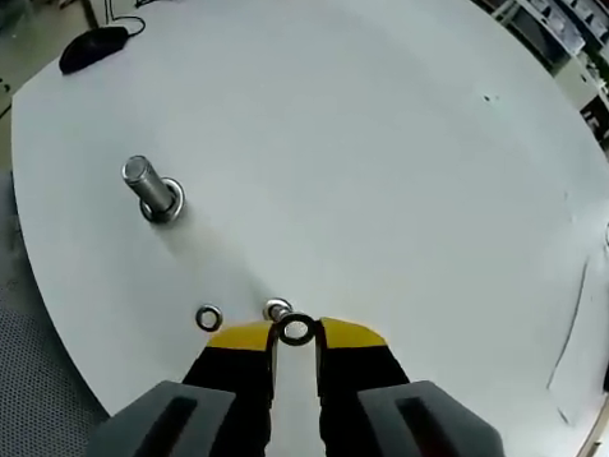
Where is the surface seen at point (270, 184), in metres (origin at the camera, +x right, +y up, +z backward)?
(-0.027, 0.035, -0.213)

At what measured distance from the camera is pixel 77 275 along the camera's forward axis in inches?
6.41

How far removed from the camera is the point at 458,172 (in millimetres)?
252

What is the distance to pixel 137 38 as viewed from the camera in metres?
0.244

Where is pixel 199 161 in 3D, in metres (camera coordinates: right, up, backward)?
(-0.087, 0.055, -0.209)

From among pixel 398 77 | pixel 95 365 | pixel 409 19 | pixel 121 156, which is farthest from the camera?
pixel 409 19

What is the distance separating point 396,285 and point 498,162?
0.224m

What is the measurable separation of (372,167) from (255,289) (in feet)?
0.471

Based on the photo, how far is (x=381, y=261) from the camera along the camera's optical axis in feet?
0.687

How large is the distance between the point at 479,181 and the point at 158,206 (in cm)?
31.2

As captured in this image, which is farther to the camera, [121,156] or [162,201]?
[121,156]

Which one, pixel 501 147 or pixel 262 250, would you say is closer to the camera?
pixel 262 250

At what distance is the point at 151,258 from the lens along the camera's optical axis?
0.591 feet

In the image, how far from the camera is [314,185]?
0.717 ft

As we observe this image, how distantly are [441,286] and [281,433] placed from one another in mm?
176

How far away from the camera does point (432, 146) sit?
255 mm

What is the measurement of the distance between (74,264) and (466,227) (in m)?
0.360

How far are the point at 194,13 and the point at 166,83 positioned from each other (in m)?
0.163

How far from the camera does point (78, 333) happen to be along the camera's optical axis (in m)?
0.150

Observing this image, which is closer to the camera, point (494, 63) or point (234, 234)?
point (234, 234)

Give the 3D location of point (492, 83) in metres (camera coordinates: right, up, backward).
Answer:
(0.335, 0.239, -0.335)

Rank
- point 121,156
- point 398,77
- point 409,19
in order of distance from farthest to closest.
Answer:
point 409,19 > point 398,77 > point 121,156

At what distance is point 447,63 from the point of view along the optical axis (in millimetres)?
321
